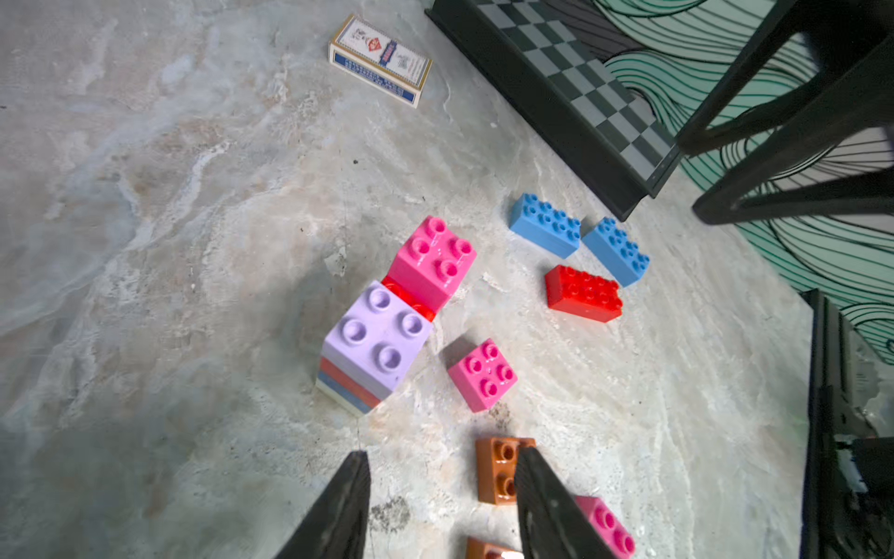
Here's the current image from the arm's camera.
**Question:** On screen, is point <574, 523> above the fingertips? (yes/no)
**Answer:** No.

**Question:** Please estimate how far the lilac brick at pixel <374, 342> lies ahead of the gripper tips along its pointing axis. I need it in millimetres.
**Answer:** 35 mm.

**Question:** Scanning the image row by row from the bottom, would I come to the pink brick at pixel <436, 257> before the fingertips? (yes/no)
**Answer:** No.

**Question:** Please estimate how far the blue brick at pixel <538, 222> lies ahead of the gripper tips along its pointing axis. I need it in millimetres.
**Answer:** 211 mm.

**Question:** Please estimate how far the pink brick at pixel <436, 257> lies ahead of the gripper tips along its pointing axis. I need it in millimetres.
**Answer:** 75 mm.

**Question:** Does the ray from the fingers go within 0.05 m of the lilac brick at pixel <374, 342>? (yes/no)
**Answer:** Yes.

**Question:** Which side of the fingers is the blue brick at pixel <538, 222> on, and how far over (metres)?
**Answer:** Right 0.087 m.

